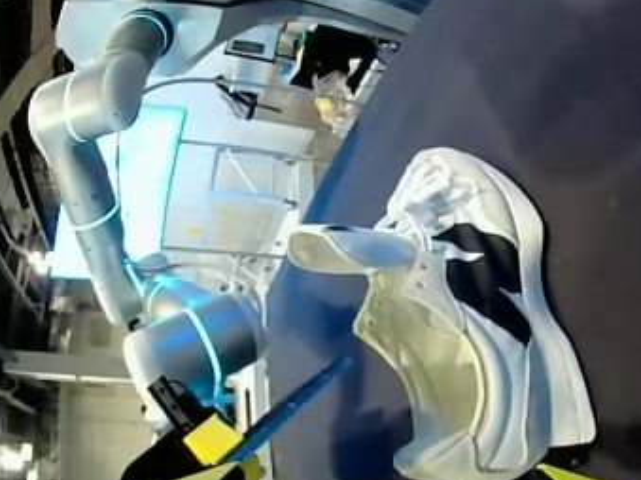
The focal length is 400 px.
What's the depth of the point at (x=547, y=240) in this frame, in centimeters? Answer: I'd estimate 25.7 centimeters.
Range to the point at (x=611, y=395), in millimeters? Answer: It's 179 millimeters away.
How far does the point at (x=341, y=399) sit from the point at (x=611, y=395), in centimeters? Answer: About 44.4 centimeters, straight-line.
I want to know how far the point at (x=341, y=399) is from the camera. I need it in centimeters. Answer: Around 57.0 centimeters.
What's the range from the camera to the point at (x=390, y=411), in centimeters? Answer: That's 42.6 centimeters.
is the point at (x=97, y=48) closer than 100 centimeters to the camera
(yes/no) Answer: yes
